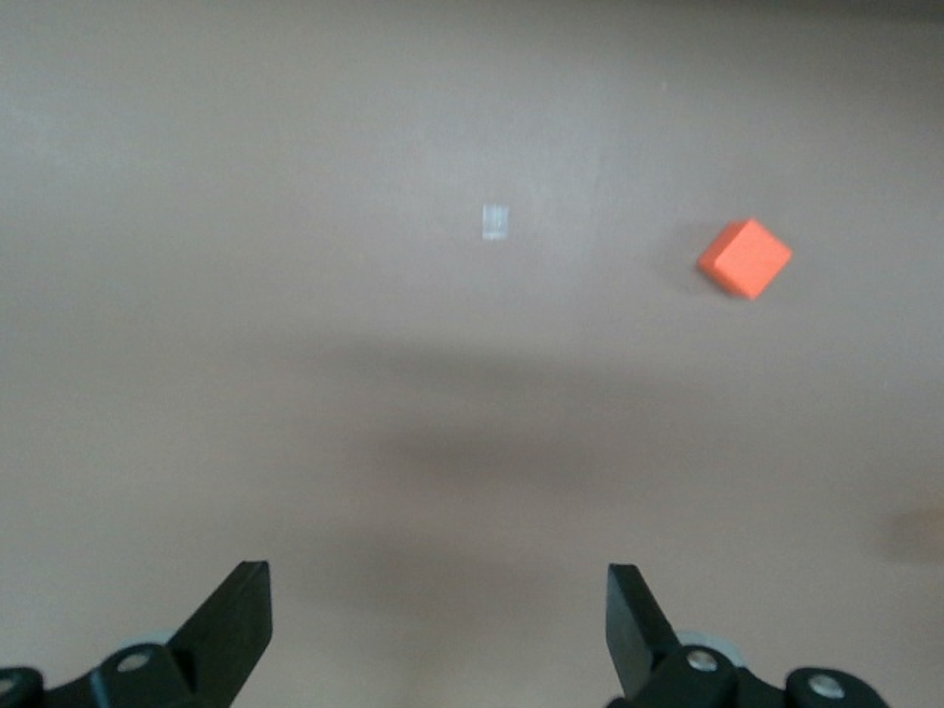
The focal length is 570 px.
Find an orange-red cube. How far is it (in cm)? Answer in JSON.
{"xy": [745, 257], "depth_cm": 49.1}
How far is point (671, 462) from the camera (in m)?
0.577
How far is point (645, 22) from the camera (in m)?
0.500
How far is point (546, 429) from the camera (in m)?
0.578
